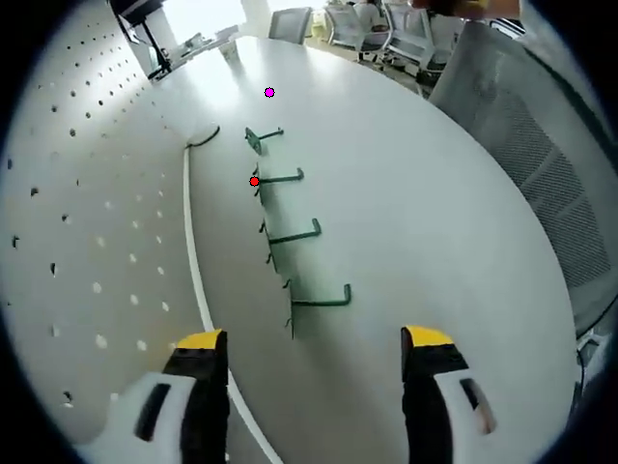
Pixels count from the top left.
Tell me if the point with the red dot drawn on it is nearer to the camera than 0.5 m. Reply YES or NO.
YES
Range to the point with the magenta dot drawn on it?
Somewhere near 0.282 m.
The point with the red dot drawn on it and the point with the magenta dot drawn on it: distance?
Approximately 0.211 m.
